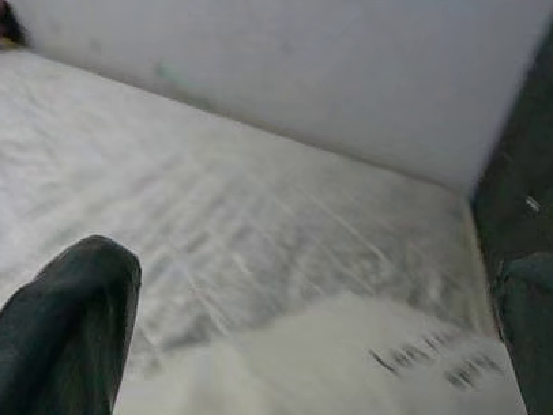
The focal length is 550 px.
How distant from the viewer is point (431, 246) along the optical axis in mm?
1028

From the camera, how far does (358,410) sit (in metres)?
0.390

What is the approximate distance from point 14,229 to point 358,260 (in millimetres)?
527

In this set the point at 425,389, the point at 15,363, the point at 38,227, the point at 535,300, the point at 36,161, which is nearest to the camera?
the point at 15,363

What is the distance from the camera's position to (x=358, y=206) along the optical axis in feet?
3.674

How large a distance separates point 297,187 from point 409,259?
28.1 cm

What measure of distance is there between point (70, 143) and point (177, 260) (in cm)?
39.9

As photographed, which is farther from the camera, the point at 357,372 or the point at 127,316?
the point at 357,372

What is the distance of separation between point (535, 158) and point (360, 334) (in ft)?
1.962

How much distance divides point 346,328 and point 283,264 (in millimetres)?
355

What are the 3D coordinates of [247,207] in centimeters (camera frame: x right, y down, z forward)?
(-5.3, 0.2, 99.9)

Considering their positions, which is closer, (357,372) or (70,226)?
(357,372)

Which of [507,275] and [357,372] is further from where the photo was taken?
[357,372]

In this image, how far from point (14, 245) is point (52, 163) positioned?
0.844 feet

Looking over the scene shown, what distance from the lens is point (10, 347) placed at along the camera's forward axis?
6.2cm

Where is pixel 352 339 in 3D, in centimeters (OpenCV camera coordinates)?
(6.6, 11.6, 48.2)

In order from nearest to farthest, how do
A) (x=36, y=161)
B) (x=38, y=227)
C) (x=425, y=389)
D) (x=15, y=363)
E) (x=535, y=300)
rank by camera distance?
(x=15, y=363), (x=535, y=300), (x=425, y=389), (x=38, y=227), (x=36, y=161)

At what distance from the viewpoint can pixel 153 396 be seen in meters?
0.398

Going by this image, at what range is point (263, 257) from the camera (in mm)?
862

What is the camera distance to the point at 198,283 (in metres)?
0.761

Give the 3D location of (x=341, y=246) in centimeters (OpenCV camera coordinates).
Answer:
(11.0, 6.9, 95.4)

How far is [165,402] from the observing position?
1.264ft

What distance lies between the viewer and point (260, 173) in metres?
1.144
